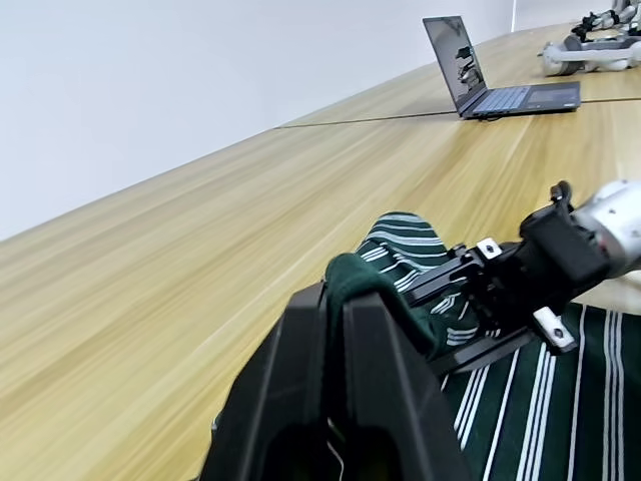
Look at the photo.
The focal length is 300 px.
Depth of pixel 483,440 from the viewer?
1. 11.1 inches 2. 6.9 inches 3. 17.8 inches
2. 6.9 inches
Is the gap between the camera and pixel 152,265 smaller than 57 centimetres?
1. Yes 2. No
1. Yes
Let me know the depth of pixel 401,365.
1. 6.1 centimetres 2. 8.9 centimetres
1. 6.1 centimetres
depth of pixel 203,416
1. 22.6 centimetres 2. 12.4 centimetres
1. 22.6 centimetres
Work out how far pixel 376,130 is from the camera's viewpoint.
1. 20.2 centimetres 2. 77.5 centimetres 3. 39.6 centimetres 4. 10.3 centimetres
2. 77.5 centimetres
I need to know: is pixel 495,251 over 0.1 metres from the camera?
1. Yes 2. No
1. Yes
